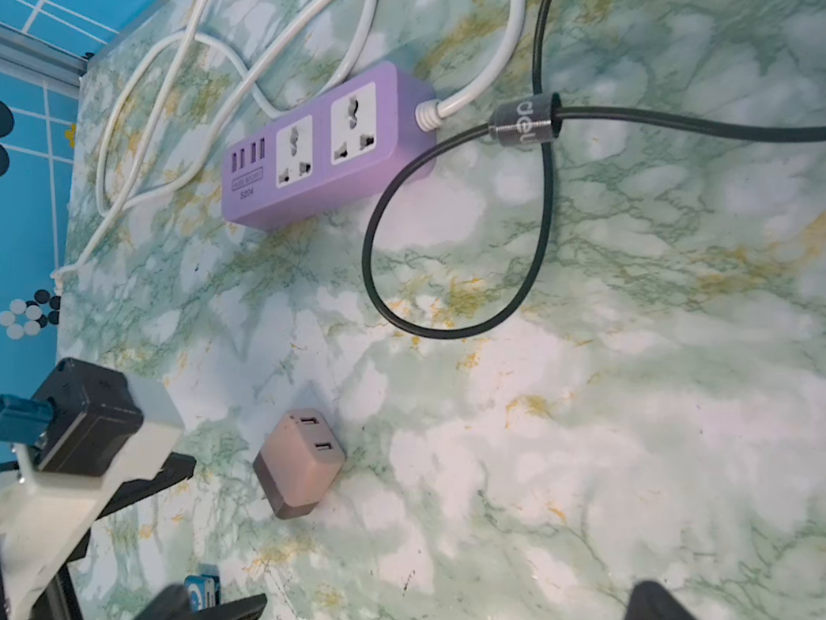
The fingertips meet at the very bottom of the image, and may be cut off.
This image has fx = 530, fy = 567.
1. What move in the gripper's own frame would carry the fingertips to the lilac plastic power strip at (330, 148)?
Left 1.5 in, up 1.3 in and forward 9.3 in.
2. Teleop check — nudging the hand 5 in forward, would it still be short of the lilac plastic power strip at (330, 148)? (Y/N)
Y.
